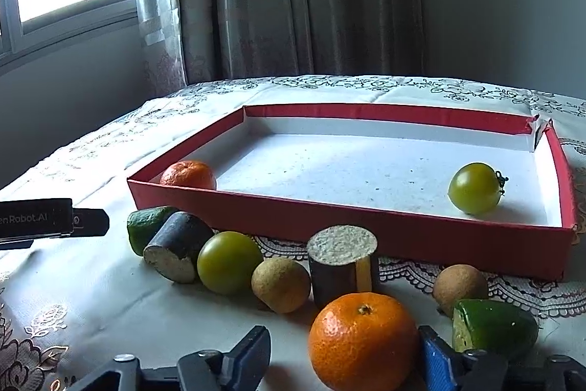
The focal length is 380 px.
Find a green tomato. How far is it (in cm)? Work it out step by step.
Pixel: (475, 188)
Edges: (455, 174), (498, 204)
Apparent size = sqrt((498 - 455)**2 + (204 - 174)**2) = 52 px
True size ~ 3.4 cm
Depth = focal length * true size / apparent size = 380 * 3.4 / 52 = 24.8 cm
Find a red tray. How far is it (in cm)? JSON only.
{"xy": [345, 221], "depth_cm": 20.9}
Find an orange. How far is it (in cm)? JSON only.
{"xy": [187, 174], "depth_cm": 26.1}
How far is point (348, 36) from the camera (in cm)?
101.8
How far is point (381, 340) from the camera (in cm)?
13.1
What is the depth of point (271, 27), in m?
0.846
